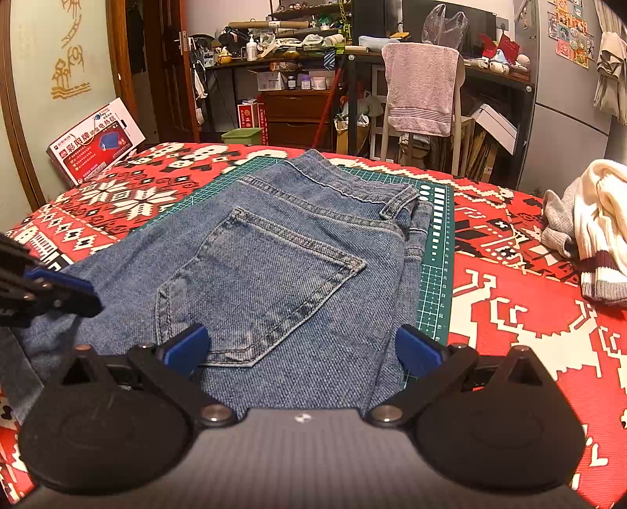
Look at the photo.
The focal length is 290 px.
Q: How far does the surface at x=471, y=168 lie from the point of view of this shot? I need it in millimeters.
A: 1343 mm, roughly.
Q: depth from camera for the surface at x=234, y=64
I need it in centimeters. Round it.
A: It's roughly 167 cm from the lens.
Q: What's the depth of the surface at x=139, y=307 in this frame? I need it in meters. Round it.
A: Roughly 0.17 m from the viewpoint.
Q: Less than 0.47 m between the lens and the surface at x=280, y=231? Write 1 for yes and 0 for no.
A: 1
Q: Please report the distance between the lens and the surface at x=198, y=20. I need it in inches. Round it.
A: Roughly 70 in from the viewpoint.
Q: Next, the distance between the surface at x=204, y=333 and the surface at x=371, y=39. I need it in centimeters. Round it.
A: approx 159 cm
